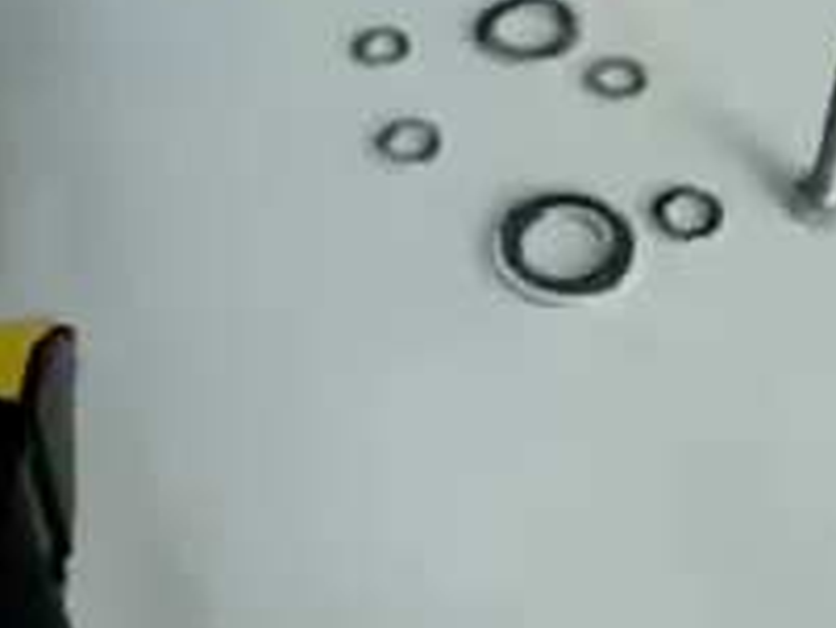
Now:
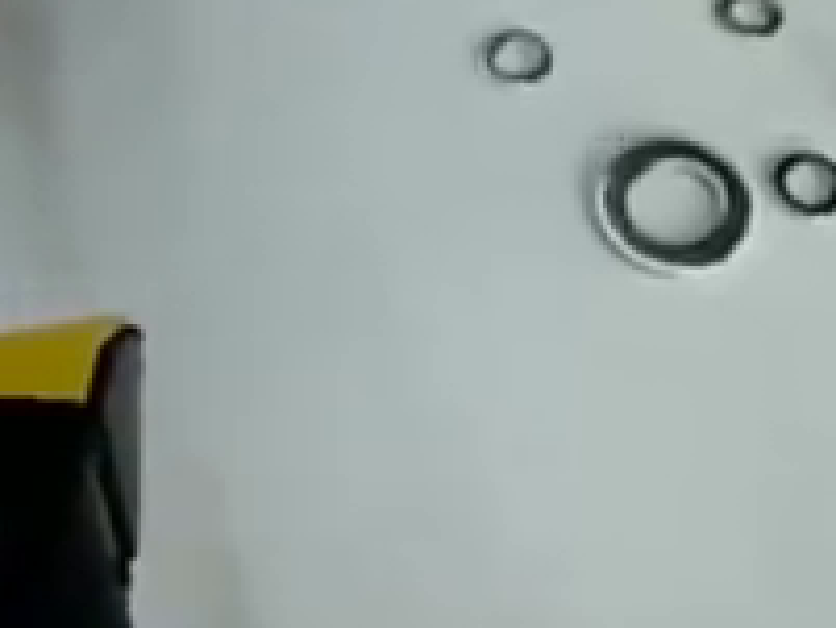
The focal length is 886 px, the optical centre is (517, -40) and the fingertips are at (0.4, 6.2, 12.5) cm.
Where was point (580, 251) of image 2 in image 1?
[480, 294]
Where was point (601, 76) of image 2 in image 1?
[486, 148]
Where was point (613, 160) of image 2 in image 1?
[504, 215]
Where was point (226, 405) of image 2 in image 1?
[175, 453]
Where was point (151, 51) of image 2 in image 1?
[80, 166]
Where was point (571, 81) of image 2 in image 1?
[459, 155]
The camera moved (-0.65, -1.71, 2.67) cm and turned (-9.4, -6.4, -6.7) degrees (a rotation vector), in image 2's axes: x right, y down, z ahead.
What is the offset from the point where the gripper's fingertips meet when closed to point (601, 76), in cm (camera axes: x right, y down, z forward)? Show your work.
Match in image 1: (486, 148)
Lens distortion: small
With the camera's turn undone = (486, 148) rotated by (9.4, 6.4, 6.7) degrees = (572, 1)
Parallax in y = 1 - 76 = -75 px
Pixels from centre = 1 - (-40) = 41 px
Depth = (focal length · move down - pixels from centre · move ahead) / parallax = (886 · (-1.71) - 41 · 2.67) / (-75) = (-1515.06 - 109.47) / (-75) = -1624.53 / (-75) = 21.7 cm
Right of the camera = (x - centre x) · depth / focal length = (601 - 517) · 21.7 / 886 = 2.1 cm
Down from the camera = (y - centre y) · depth / focal length = (76 - (-40)) · 21.7 / 886 = 2.8 cm
From the fingertips = (right, down, depth) - fingertips = (2.1, 2.8, 21.7) - (0.4, 6.2, 12.5) = (1.7, -3.4, 9.2) cm
Between the fingers? no
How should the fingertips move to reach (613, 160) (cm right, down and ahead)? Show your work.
Match in image 1: (504, 215)
Lens distortion: small
With the camera's turn undone = (504, 215) rotated by (9.4, 6.4, 6.7) degrees = (582, 67)
Parallax in y = 67 - 160 = -93 px
Pixels from centre = 67 - (-40) = 107 px
Depth = (focal length · move down - pixels from centre · move ahead) / parallax = (886 · (-1.71) - 107 · 2.67) / (-93) = (-1515.06 - 285.69) / (-93) = -1800.75 / (-93) = 19.4 cm
Right of the camera = (x - centre x) · depth / focal length = (613 - 517) · 19.4 / 886 = 2.1 cm
Down from the camera = (y - centre y) · depth / focal length = (160 - (-40)) · 19.4 / 886 = 4.4 cm
From the fingertips = (right, down, depth) - fingertips = (2.1, 4.4, 19.4) - (0.4, 6.2, 12.5) = (1.7, -1.8, 6.9) cm
Between the fingers? no
